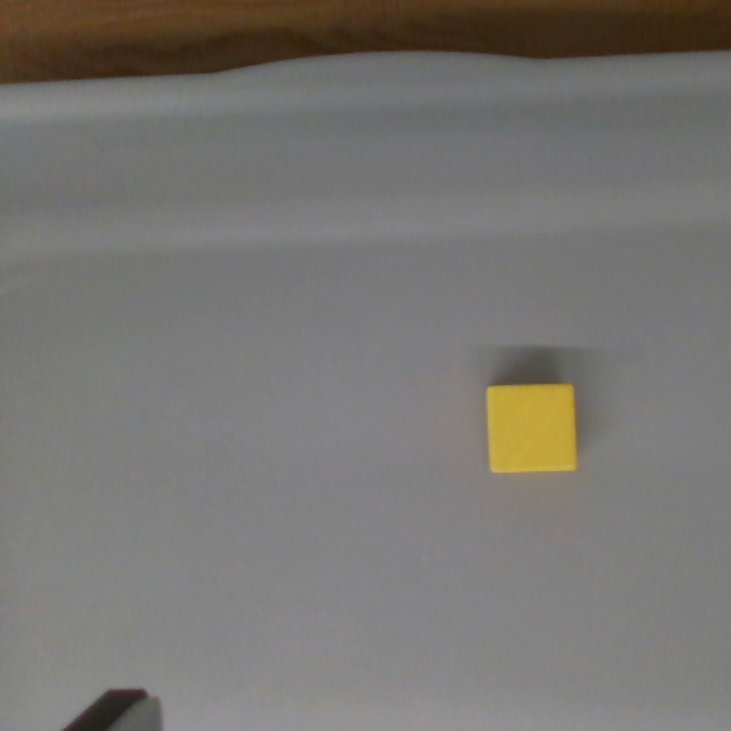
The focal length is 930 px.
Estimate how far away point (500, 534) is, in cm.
50.4
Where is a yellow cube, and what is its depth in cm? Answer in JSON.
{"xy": [529, 416], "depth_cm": 46.2}
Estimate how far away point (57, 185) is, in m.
0.505
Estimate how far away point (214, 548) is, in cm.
50.2
